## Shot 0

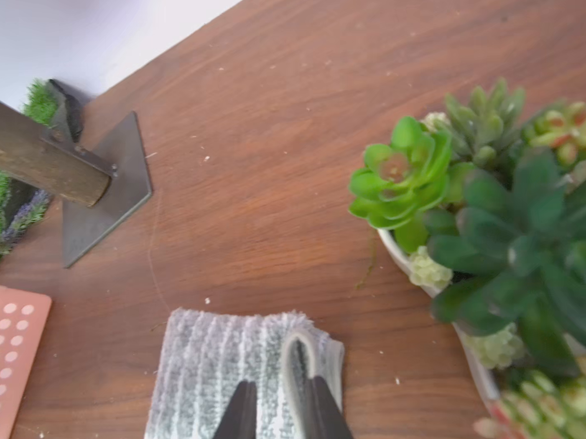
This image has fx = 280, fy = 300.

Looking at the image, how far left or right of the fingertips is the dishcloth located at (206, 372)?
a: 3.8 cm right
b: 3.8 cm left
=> b
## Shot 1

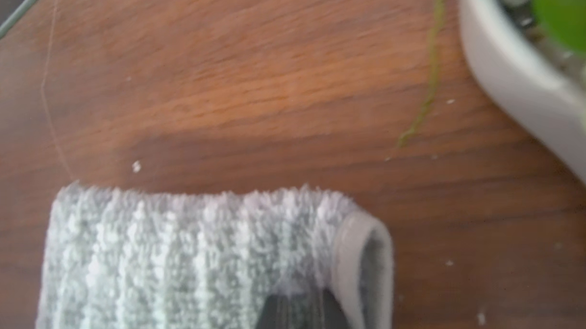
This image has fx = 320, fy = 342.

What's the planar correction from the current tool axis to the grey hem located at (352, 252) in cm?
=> 1.7 cm right, 2.0 cm up
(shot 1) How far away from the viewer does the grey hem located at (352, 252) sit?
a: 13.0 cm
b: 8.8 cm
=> b
